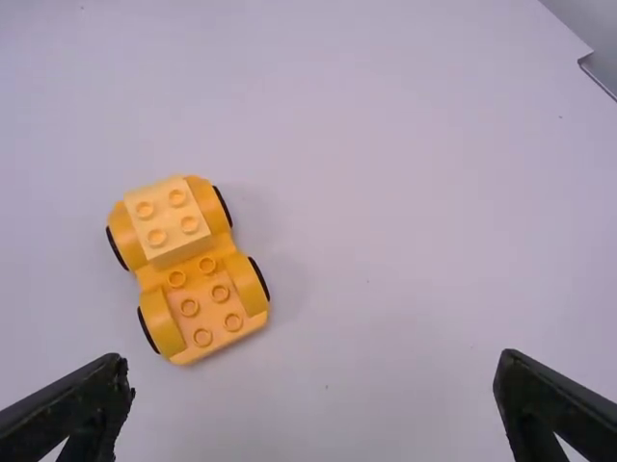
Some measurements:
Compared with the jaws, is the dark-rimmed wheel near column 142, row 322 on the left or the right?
Left

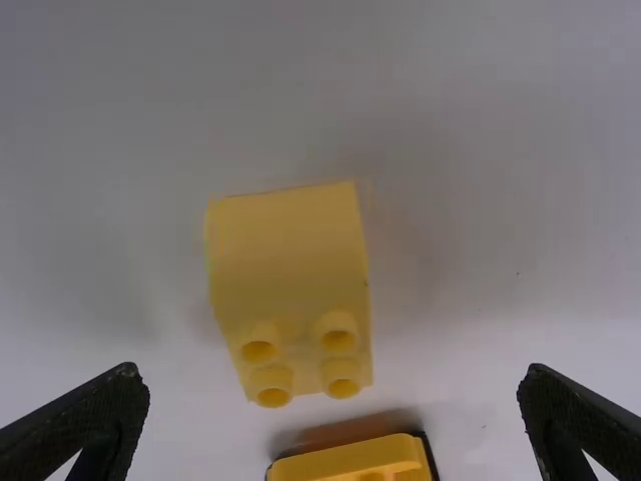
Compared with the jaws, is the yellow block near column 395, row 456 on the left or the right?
Right

